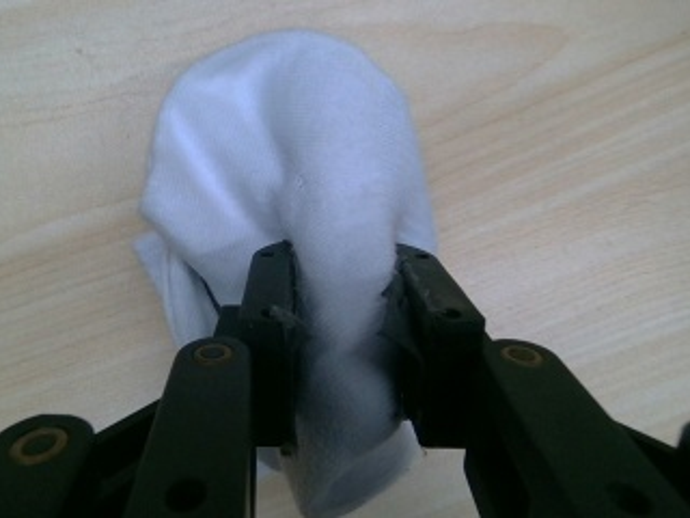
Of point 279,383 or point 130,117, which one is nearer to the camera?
point 279,383

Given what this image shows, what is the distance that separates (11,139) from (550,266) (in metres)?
0.17

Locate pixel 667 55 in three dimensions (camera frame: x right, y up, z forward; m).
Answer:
(0.105, 0.066, 0.162)

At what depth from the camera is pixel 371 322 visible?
0.09 meters

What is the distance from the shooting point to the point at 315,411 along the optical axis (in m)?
0.09

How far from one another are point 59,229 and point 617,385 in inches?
7.24

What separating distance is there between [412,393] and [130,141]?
105mm

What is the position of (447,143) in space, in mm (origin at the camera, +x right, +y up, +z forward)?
(31, 36, 149)

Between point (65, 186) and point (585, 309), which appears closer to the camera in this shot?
point (65, 186)

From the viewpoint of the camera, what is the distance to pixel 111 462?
6.0cm

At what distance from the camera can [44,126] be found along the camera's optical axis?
0.412 ft

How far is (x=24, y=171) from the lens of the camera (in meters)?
0.12

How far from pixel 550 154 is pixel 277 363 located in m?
0.12

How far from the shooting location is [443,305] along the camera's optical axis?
3.18 inches

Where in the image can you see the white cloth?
(294,184)

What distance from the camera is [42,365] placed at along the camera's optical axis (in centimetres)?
12.8

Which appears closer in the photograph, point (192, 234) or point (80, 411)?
point (192, 234)

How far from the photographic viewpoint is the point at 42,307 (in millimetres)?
128
